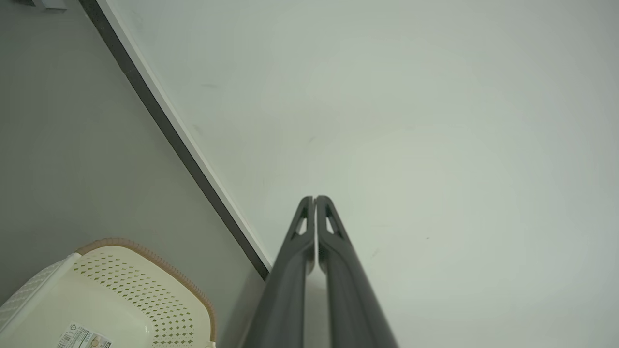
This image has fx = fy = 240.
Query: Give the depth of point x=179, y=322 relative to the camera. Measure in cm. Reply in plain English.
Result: Point x=179, y=322 is at a depth of 45.7 cm.
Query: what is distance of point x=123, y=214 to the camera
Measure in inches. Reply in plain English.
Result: Point x=123, y=214 is at a depth of 19.3 in.
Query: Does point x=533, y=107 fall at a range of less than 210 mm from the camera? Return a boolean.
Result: false
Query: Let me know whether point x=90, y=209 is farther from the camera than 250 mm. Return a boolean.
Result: true
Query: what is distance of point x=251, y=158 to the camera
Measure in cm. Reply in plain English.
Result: Along the camera's viewing axis, point x=251, y=158 is 65.0 cm out.
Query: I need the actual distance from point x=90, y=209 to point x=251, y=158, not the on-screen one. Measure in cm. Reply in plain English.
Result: Point x=90, y=209 and point x=251, y=158 sit about 35.7 cm from each other.
